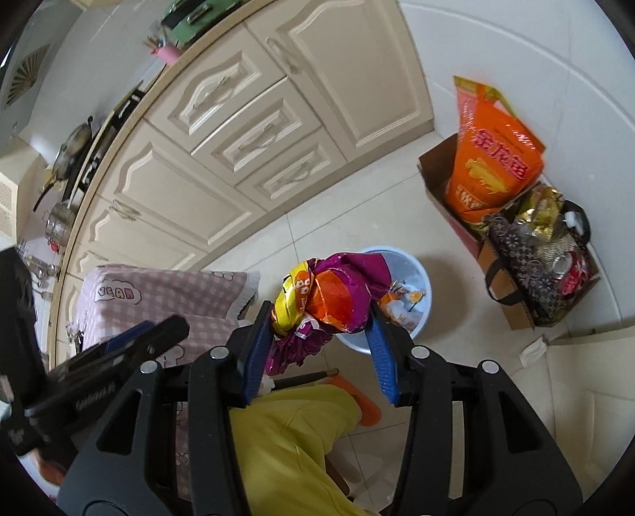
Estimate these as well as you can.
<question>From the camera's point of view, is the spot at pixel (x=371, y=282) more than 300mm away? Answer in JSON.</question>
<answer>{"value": false}</answer>
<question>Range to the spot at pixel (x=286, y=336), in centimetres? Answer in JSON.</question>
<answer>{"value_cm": 10.5}</answer>
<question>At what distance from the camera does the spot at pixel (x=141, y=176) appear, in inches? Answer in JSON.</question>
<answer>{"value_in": 26.9}</answer>
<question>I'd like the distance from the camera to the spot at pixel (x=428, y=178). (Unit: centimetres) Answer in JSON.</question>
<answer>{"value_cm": 69.9}</answer>
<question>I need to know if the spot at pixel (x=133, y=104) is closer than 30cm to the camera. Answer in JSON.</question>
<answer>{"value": false}</answer>
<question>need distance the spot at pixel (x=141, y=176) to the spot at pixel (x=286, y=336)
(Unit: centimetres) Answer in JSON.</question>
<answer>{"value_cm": 89.4}</answer>
